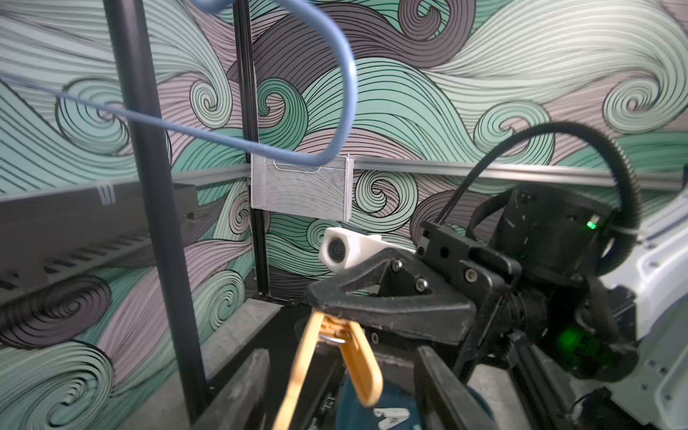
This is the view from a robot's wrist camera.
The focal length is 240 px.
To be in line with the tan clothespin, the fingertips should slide 0.5 cm to the left.
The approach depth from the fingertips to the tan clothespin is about 1.7 cm.
